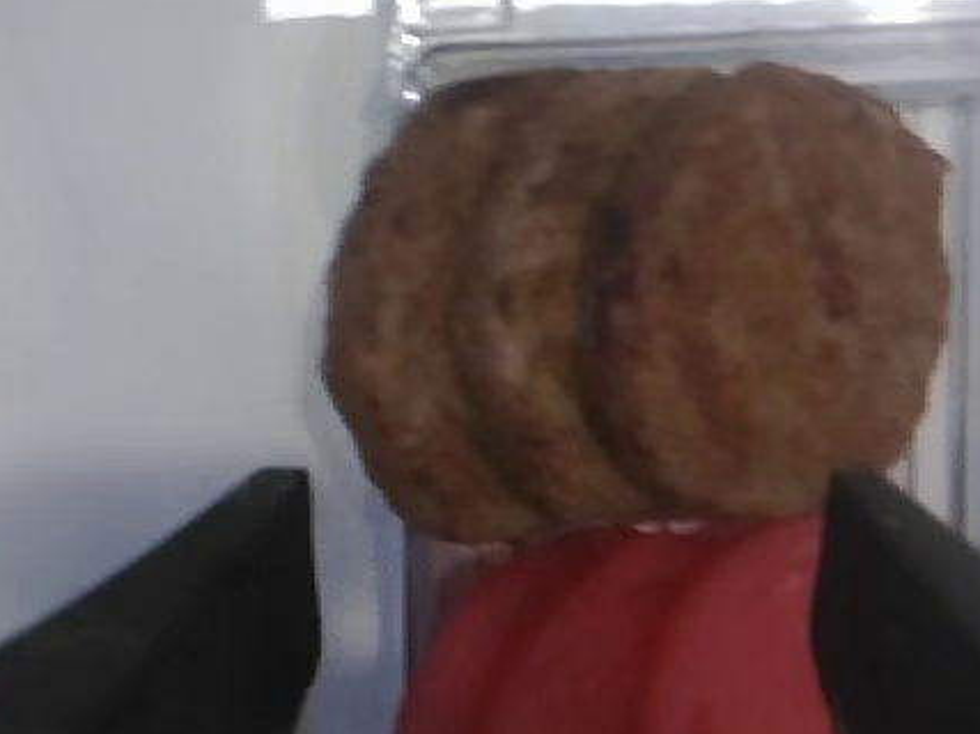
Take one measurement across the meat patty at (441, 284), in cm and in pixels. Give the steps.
Actual size ≈ 7.7 cm
Opposite edges: (425, 530), (455, 86)
Size in the image = √((455 − 425)² + (530 − 86)²) = 445 px
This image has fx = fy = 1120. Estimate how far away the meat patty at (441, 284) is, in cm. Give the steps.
Distance from the camera = focal length × actual size / size in the image = 1120 × 7.7 / 445 = 19.4 cm
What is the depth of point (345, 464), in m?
0.252
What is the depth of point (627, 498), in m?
0.199
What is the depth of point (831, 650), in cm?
11.4
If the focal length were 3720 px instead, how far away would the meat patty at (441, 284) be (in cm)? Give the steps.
Distance from the camera = focal length × actual size / size in the image = 3720 × 7.7 / 445 = 64.4 cm
